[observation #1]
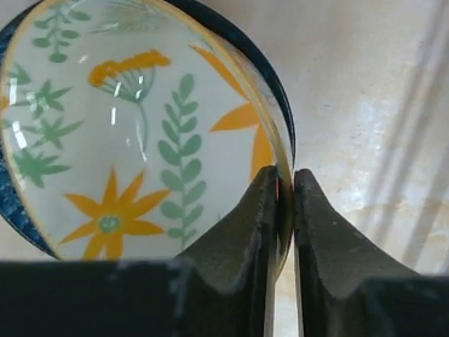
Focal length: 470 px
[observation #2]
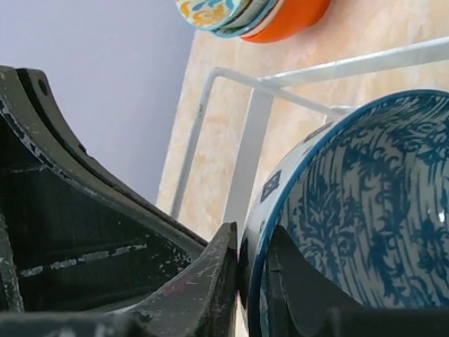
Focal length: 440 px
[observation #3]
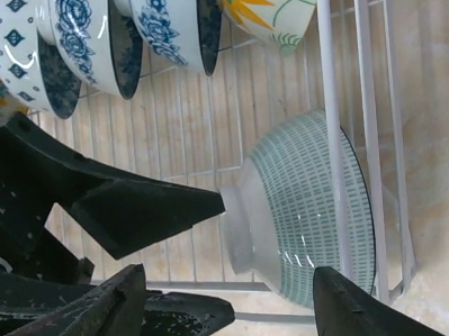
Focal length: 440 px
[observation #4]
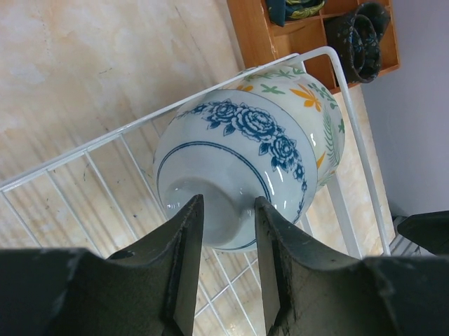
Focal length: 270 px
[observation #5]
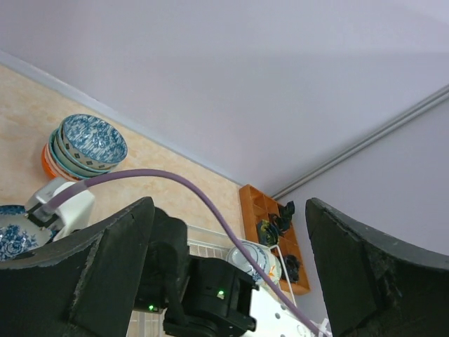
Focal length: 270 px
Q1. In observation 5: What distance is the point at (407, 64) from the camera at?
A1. Depth: 793 mm.

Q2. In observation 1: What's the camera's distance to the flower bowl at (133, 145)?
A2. That's 204 mm.

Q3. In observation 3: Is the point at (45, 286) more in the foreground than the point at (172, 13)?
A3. yep

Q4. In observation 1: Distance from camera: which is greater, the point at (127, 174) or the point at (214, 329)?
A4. The point at (127, 174) is deeper.

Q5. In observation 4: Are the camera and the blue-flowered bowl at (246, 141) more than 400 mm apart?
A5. nope

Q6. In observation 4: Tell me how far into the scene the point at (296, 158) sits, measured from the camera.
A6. I'd say 157 mm.

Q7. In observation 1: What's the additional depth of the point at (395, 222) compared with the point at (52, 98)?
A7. Just about 70 mm.

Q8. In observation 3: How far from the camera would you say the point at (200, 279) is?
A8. It's about 391 mm away.

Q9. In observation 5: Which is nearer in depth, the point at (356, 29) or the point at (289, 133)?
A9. the point at (356, 29)

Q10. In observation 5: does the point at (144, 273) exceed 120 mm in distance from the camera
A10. yep

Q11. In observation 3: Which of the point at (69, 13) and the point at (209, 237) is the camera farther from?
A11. It's the point at (209, 237).

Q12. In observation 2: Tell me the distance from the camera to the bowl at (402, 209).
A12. Roughly 174 mm.

